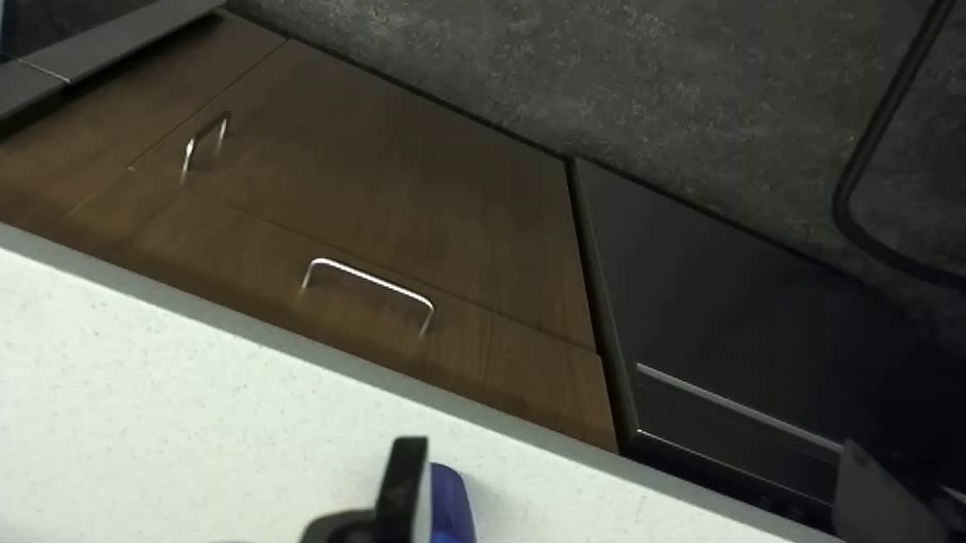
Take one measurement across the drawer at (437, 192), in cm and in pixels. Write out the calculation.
Real size ≈ 43.8 cm
Endpoints: (210, 103), (577, 248)
Size in the image = √((577 - 210)² + (248 - 103)²) = 395 px
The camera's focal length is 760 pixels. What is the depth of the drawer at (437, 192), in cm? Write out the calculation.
Distance from the camera = focal length · real size / size in the image = 760 · 43.8 / 395 = 84.3 cm
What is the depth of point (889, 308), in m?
1.30
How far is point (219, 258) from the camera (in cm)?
58.8
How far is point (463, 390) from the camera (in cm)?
57.4
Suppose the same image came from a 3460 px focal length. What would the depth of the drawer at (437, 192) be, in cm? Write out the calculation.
Distance from the camera = focal length · real size / size in the image = 3460 · 43.8 / 395 = 383.7 cm
